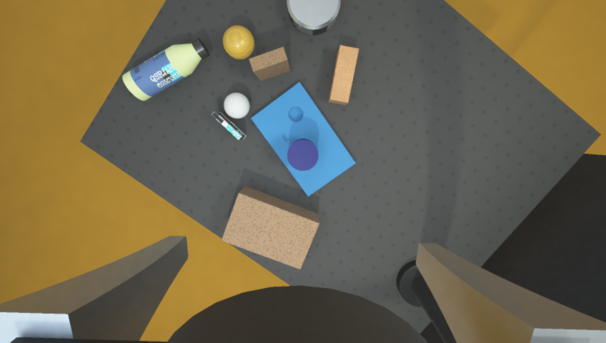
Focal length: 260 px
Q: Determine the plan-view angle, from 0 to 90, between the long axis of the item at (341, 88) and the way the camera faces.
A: Approximately 8 degrees
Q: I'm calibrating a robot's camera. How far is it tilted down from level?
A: Approximately 81 degrees
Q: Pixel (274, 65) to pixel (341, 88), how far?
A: Approximately 11.4 centimeters
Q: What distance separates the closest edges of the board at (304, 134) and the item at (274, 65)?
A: Approximately 2.6 centimeters
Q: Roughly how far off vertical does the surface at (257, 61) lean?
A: Approximately 90 degrees
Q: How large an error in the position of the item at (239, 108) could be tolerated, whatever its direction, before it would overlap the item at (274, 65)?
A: Approximately 3.8 centimeters
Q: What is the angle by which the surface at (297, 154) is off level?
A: Approximately 0 degrees
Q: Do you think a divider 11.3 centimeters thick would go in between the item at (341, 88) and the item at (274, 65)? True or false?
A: False
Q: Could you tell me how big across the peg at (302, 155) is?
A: Approximately 5.0 centimeters
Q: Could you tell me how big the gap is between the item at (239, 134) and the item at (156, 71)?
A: Approximately 7.7 centimeters
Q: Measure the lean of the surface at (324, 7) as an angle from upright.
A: Approximately 90 degrees
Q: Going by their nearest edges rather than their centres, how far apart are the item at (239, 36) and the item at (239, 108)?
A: Approximately 5.4 centimeters
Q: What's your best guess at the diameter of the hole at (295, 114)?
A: Approximately 2.7 centimeters
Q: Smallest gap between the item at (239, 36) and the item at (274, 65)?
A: Approximately 2.0 centimeters
